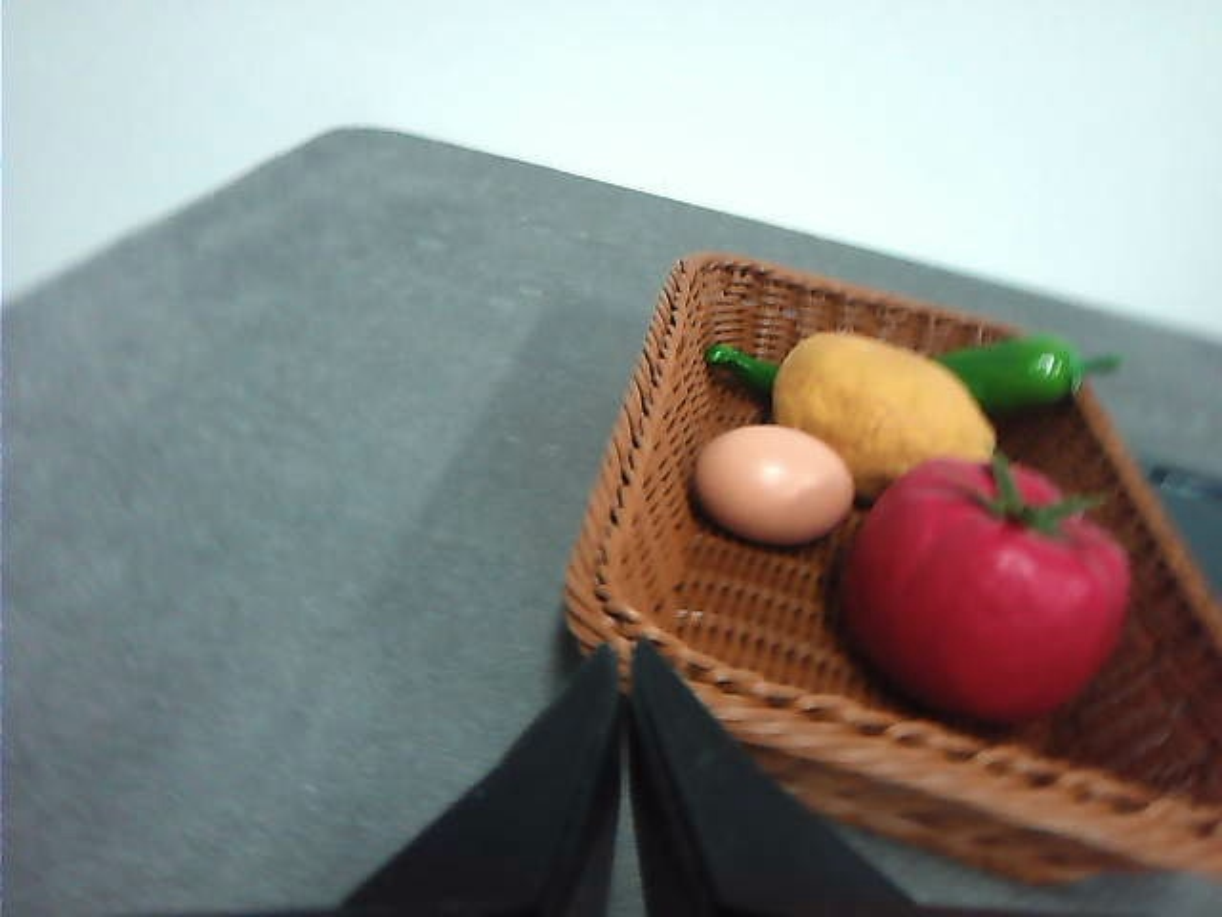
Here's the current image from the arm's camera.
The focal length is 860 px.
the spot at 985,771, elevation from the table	57 mm.
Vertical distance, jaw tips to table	113 mm.
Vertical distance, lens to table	204 mm.
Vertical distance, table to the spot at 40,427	0 mm.
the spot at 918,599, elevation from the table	54 mm.
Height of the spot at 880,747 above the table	57 mm.
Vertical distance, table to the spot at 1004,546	77 mm.
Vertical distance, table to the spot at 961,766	58 mm.
